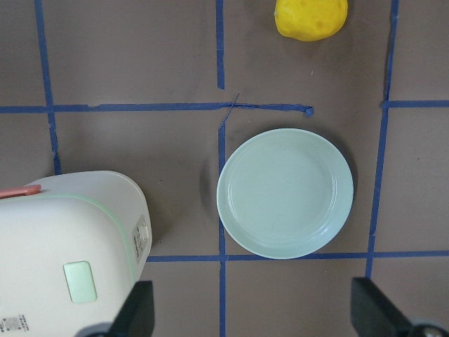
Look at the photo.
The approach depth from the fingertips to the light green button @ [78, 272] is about 15.7 centimetres.
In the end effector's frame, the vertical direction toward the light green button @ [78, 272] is down.
